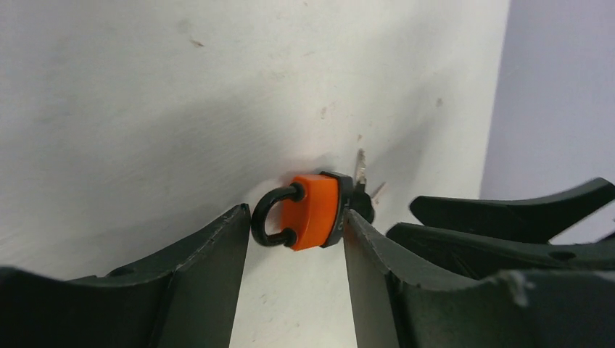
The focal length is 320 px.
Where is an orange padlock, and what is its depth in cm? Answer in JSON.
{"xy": [315, 199], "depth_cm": 16.8}
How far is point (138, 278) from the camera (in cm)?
6.4
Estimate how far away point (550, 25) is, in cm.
39.5
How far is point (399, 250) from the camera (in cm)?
9.3
